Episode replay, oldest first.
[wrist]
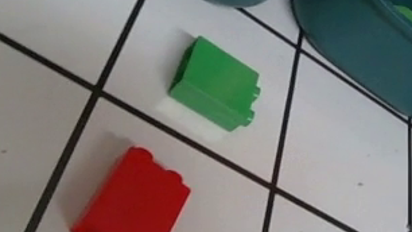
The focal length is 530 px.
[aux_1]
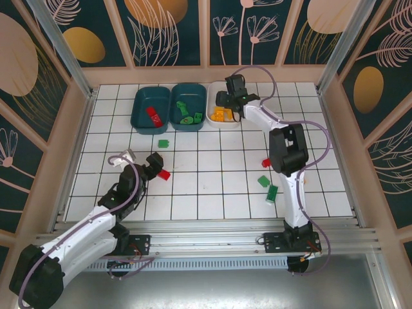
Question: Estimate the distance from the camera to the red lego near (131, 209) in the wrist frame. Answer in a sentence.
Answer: Along the camera's viewing axis, the red lego near (131, 209) in the wrist frame is 20.3 centimetres out.

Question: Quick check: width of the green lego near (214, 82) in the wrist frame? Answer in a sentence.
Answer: The real width of the green lego near (214, 82) in the wrist frame is roughly 4.1 centimetres.

